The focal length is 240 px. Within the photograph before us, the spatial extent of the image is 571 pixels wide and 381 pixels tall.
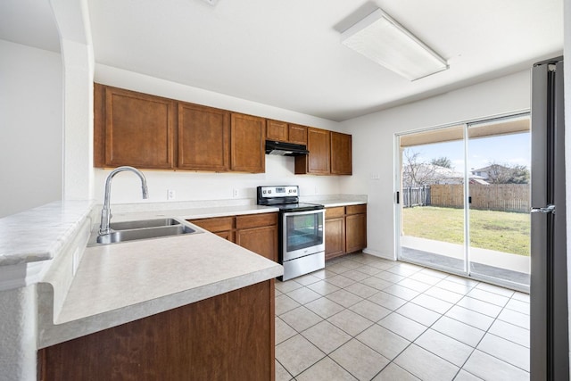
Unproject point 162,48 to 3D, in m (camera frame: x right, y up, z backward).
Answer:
(-1.14, 1.32, -2.19)

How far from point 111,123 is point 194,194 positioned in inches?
45.4

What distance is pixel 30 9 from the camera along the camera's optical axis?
1733 mm

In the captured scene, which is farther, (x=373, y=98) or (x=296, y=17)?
(x=373, y=98)

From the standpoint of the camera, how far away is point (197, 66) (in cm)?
252

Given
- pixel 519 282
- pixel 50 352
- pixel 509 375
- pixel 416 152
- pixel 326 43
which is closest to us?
pixel 50 352

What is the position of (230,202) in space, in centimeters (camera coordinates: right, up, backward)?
(-78, -18, -334)

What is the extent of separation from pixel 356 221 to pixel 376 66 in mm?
2479

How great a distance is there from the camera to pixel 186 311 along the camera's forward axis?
0.73m

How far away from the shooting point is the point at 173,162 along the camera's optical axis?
261 cm

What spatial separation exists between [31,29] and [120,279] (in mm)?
2534

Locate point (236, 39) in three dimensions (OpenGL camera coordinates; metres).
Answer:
(-0.42, 1.31, -2.05)

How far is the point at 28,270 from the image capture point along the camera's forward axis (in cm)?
44

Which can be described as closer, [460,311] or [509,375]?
[509,375]

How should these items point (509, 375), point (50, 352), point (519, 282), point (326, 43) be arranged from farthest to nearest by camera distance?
point (519, 282)
point (326, 43)
point (509, 375)
point (50, 352)

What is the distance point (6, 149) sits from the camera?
6.91 feet

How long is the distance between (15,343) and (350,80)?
3.19 meters

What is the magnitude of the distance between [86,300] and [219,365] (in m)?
0.45

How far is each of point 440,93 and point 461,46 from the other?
1.21 meters

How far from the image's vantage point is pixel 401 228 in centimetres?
390

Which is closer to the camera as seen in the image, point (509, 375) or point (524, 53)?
point (509, 375)

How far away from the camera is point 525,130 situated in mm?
2719

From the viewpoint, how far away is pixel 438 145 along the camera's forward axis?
11.3 ft
